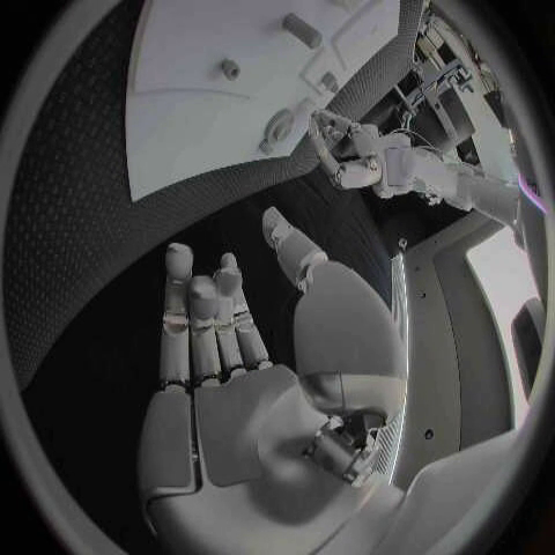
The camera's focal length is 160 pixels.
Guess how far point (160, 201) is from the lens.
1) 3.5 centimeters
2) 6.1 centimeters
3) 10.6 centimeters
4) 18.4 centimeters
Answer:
4) 18.4 centimeters
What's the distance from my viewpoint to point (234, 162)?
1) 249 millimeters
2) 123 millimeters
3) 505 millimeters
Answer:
1) 249 millimeters
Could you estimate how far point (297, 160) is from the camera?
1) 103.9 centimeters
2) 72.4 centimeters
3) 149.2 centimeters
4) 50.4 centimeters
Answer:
4) 50.4 centimeters
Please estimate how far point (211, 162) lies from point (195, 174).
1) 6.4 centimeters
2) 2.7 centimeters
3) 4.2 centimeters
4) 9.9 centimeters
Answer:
2) 2.7 centimeters
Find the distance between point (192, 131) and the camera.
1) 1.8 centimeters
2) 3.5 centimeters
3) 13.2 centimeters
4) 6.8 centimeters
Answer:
3) 13.2 centimeters
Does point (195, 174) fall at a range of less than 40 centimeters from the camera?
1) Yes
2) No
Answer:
1) Yes
